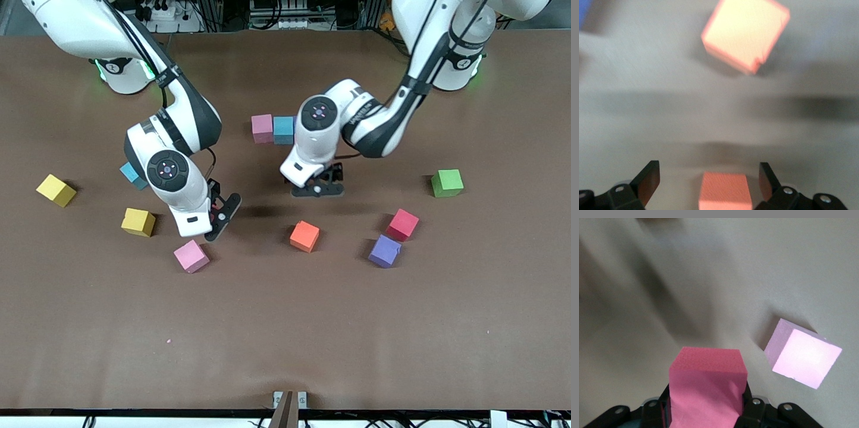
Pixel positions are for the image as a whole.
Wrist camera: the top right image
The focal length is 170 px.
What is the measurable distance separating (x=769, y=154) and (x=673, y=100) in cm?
15.2

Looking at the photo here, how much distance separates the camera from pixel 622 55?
0.707ft

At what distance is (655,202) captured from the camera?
0.829ft

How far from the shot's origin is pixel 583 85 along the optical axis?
0.731 feet

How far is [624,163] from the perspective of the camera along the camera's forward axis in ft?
0.794

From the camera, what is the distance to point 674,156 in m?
0.239

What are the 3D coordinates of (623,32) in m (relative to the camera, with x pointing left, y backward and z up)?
(0.122, -0.211, 0.094)

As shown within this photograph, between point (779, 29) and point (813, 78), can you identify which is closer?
point (779, 29)

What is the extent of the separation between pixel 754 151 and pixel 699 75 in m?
0.128

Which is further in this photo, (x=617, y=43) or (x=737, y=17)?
(x=617, y=43)

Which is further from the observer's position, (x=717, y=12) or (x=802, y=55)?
(x=802, y=55)

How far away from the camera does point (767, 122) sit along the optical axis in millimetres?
228

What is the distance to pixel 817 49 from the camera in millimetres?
211

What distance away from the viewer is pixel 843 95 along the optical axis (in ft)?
0.722

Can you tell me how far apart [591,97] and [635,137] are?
0.078 m

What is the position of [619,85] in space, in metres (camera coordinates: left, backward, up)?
(0.133, -0.222, 0.029)

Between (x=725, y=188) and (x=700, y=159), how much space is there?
0.052 m
